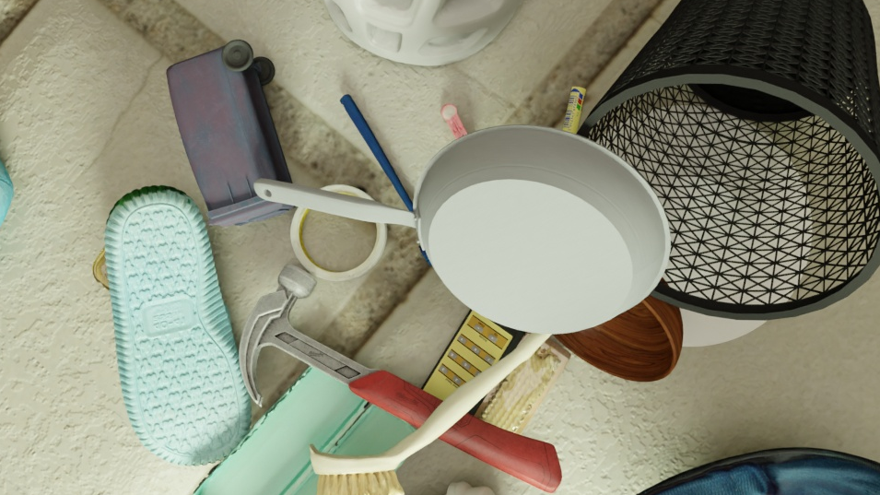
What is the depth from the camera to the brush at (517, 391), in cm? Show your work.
Edges: (555, 338), (496, 425)
Physical size across the line of sight ≈ 9.8 cm
Size in pixels = √((555 − 496)² + (425 − 338)²) = 105 px
Focal length ≈ 850 px
Depth = focal length × physical size / size in pixels = 850 × 9.8 / 105 = 79.3 cm
